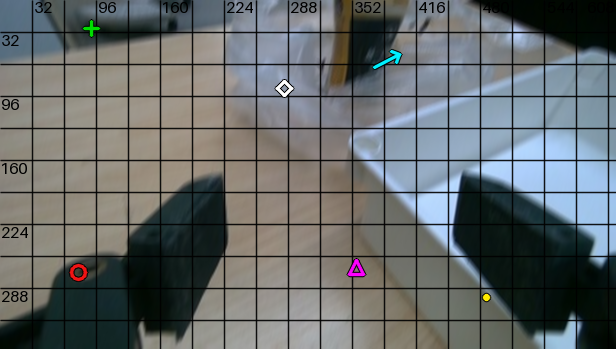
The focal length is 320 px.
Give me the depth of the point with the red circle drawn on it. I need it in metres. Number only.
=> 0.060
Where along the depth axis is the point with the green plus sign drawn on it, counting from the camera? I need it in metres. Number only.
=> 1.658
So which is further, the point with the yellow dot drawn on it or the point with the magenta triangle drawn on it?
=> point with the magenta triangle drawn on it
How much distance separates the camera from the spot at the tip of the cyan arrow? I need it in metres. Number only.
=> 0.222
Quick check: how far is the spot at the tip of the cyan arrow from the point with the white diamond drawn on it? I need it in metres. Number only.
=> 0.086
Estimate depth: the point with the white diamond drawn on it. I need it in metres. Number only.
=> 0.208
